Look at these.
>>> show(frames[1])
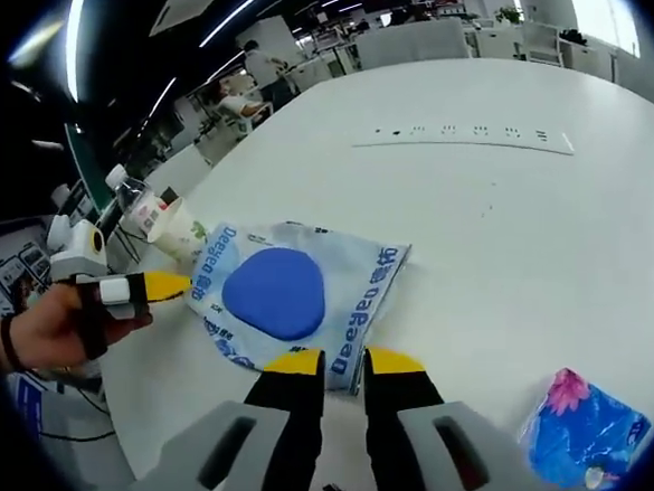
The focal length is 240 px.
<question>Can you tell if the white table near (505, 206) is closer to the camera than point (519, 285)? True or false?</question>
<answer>False</answer>
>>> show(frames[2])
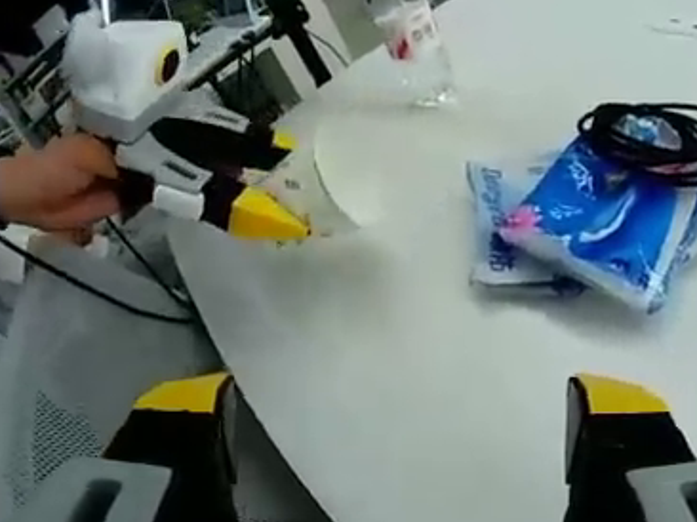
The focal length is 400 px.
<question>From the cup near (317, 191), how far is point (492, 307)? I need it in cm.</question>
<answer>12.5</answer>
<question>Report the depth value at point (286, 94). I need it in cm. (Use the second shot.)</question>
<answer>185.0</answer>
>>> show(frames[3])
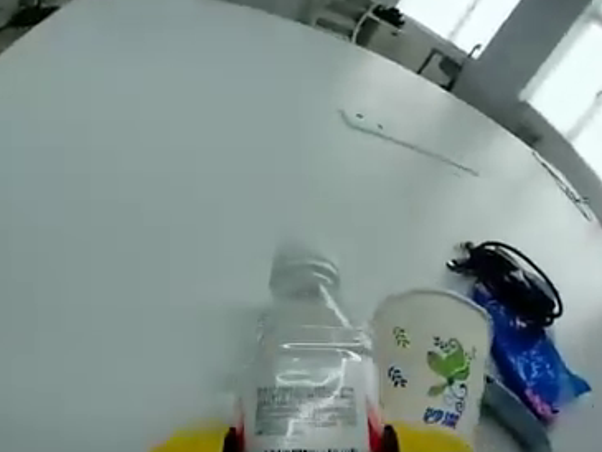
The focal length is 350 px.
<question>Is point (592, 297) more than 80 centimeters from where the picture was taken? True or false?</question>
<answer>False</answer>
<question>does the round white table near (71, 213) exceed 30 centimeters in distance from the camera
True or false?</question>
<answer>False</answer>
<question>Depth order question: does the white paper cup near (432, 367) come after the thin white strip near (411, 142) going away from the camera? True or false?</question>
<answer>False</answer>
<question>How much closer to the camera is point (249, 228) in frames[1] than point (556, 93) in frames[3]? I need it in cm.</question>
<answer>187.2</answer>
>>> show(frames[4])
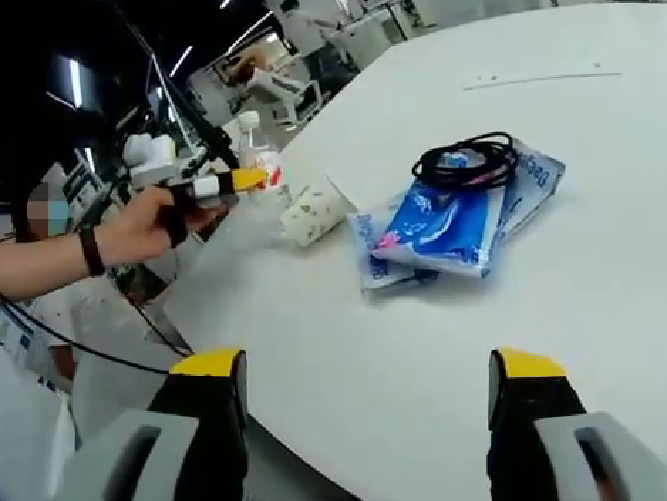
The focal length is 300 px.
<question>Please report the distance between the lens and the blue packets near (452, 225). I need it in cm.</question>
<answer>23.9</answer>
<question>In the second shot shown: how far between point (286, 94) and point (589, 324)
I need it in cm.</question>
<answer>191.8</answer>
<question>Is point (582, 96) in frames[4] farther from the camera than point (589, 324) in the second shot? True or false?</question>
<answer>True</answer>
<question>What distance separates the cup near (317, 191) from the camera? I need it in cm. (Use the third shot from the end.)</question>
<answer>22.8</answer>
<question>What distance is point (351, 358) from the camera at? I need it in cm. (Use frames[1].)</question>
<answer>11.6</answer>
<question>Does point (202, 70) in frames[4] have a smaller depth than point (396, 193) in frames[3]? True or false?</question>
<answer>False</answer>
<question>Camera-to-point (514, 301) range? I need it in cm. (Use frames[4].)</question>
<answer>19.2</answer>
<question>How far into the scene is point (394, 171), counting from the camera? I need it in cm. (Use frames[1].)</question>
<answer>23.1</answer>
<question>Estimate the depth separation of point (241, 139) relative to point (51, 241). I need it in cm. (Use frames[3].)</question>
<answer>14.0</answer>
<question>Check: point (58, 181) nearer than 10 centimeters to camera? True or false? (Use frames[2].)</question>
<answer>False</answer>
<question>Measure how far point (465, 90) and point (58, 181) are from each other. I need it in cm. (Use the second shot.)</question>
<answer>40.4</answer>
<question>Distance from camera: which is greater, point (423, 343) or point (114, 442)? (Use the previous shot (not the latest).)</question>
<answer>point (423, 343)</answer>
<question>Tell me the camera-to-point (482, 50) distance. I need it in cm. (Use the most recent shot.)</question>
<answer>51.1</answer>
